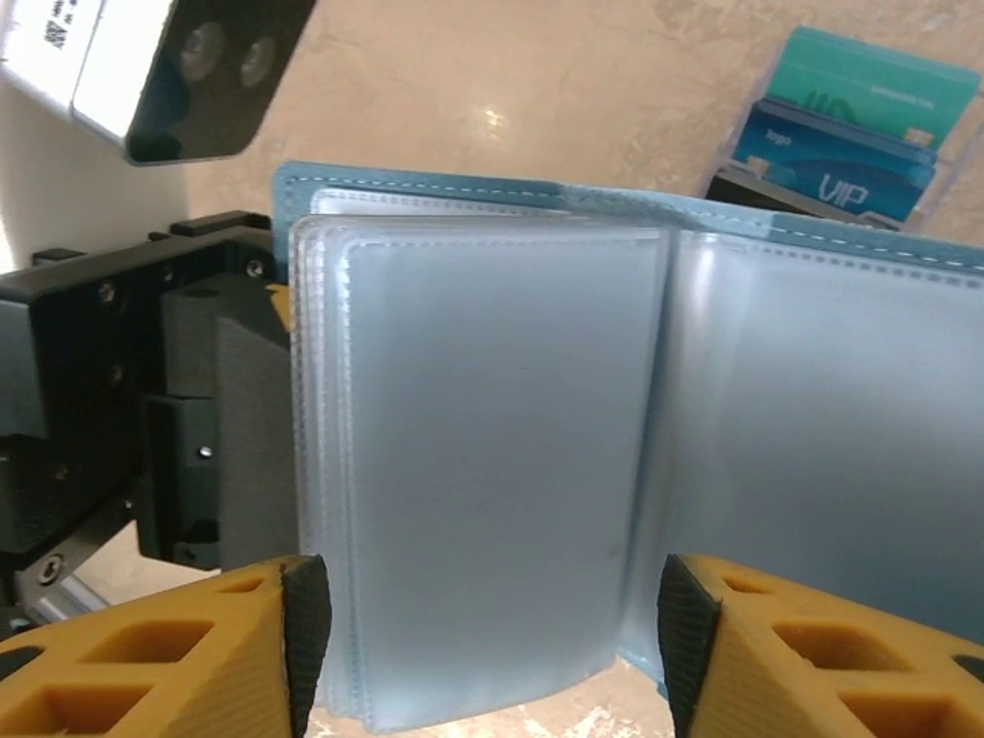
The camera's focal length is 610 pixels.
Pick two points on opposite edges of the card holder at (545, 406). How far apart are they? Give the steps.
Actual size ≈ 9.7 cm
Edges: (629, 191), (629, 658)
Size in the image = 658 − 191 = 467 px
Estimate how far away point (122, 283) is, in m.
0.105
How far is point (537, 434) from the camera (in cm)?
10.8
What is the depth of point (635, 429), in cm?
11.5
